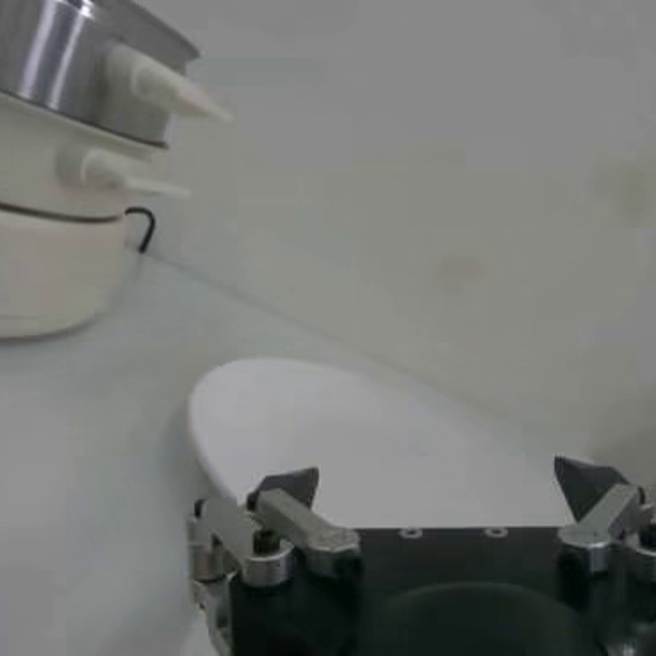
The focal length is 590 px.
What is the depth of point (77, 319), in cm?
41.2
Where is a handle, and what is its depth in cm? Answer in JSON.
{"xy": [141, 75], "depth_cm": 33.2}
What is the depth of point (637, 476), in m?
0.776
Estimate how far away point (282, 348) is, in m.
0.610
